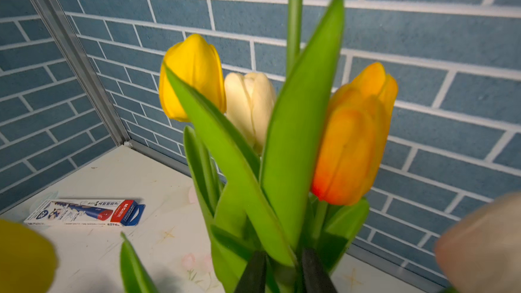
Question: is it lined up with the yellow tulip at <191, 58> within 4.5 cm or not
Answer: No

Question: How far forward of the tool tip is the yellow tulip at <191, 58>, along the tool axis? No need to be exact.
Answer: 5 cm

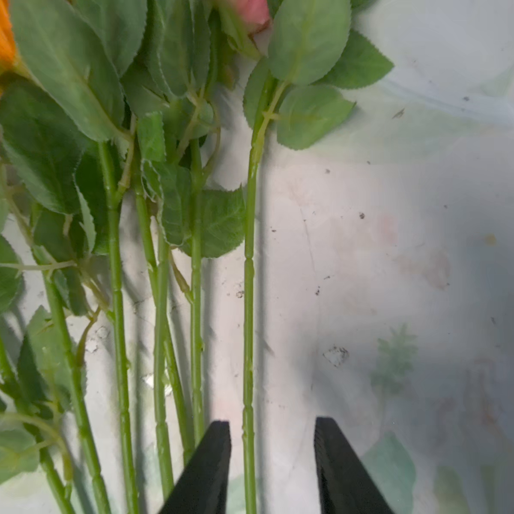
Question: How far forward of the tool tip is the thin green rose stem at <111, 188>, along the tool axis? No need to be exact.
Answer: 8 cm

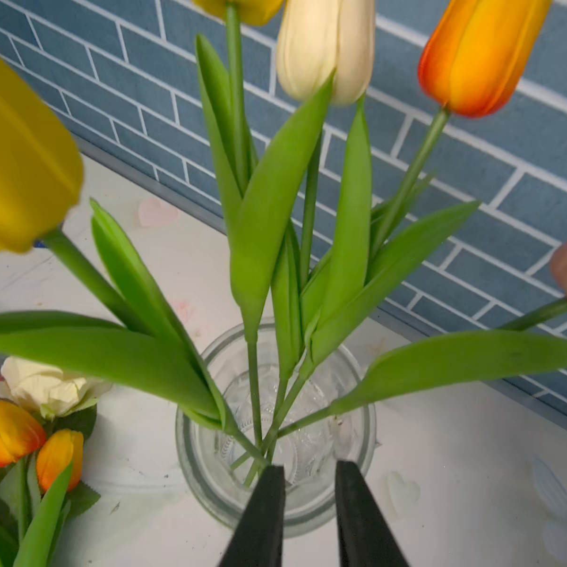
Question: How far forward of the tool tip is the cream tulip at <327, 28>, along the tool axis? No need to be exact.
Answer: 6 cm

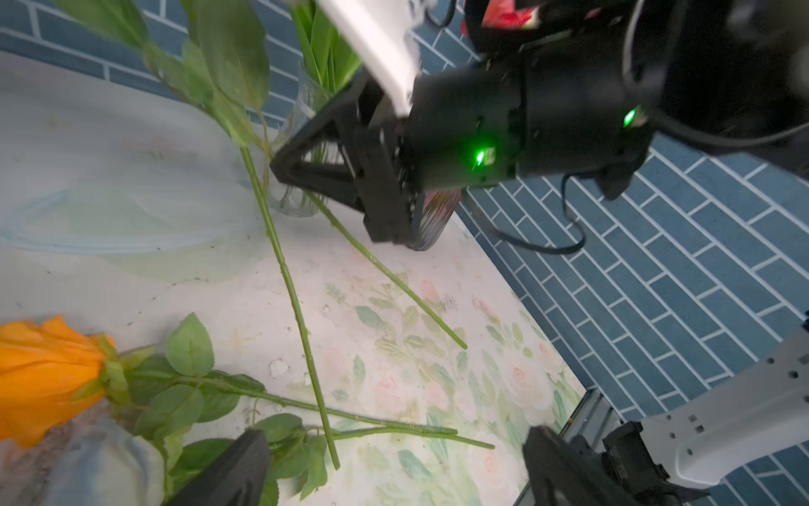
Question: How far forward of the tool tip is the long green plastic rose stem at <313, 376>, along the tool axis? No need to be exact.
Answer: 16 cm

